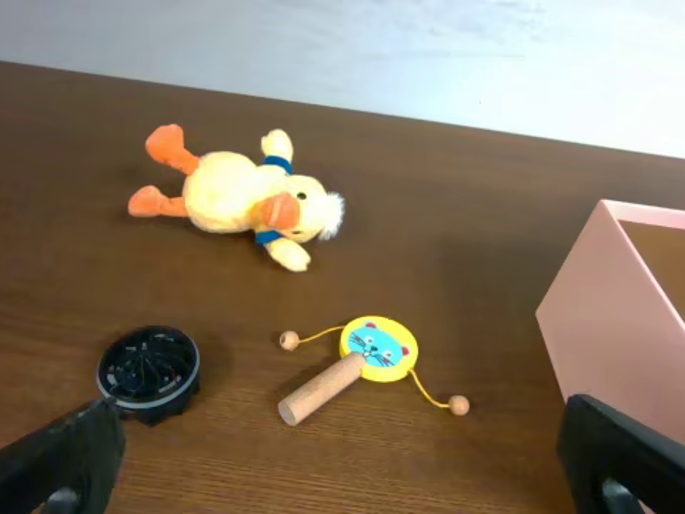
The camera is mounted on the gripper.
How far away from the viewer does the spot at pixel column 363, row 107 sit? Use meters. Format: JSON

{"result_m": 0.598}

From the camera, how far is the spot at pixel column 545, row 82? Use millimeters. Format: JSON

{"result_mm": 561}

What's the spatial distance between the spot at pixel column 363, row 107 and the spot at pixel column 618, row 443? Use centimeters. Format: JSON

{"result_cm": 56.8}

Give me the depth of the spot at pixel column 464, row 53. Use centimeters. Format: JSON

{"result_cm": 54.8}

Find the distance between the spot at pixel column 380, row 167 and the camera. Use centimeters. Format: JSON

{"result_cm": 48.7}

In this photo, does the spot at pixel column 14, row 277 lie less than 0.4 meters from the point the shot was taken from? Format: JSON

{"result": true}

